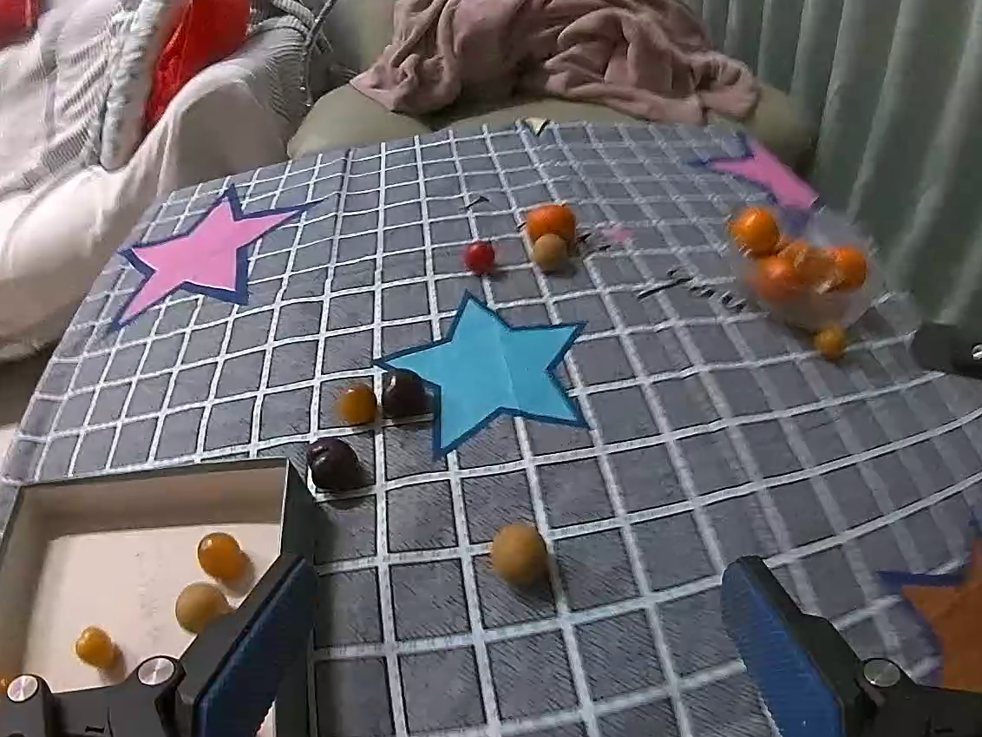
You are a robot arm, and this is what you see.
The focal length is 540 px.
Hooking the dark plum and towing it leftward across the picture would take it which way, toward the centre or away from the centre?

Away from the centre

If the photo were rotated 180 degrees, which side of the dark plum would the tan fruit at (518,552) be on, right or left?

Left

